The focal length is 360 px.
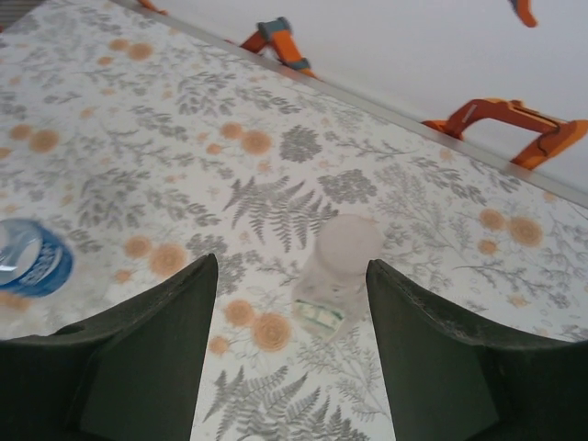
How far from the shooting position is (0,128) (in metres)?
0.51

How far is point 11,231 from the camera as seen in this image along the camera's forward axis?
11.39 inches

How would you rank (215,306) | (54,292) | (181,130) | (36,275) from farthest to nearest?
(181,130) → (215,306) → (54,292) → (36,275)

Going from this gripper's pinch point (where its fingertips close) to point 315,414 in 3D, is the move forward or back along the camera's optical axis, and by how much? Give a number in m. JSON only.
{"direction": "forward", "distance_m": 0.203}

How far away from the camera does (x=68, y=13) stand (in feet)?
2.01

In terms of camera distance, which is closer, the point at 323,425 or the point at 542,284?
the point at 323,425

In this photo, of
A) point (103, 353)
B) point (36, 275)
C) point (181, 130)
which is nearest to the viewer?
point (103, 353)

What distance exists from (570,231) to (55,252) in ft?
1.85

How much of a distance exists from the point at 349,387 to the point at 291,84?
0.42 m

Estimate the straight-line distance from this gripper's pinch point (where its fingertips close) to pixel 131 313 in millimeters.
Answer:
74

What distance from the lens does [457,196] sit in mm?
461

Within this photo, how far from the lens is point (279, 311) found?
1.298 ft

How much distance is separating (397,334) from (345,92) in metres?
0.50

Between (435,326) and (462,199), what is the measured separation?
424mm

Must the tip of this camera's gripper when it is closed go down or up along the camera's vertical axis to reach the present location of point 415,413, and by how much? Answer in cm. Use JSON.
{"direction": "down", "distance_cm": 3.0}

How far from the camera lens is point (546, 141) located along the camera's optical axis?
46.1cm

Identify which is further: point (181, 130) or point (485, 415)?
point (181, 130)

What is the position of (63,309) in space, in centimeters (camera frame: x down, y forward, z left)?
(9.9, 39.5, 25.6)

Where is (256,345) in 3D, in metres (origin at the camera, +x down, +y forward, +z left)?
(0.134, 0.380, 0.041)

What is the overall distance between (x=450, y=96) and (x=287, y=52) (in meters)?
0.26

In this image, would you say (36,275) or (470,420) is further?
(36,275)

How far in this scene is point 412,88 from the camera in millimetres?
504

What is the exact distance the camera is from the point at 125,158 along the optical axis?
0.48 m

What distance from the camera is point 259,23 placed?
55.3cm

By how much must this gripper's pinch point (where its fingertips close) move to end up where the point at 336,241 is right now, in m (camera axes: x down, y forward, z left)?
(-0.006, 0.063, -0.026)

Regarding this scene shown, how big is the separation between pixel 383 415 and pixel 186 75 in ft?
1.71

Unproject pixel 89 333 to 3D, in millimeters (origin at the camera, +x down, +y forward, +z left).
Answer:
(22, 70, 40)
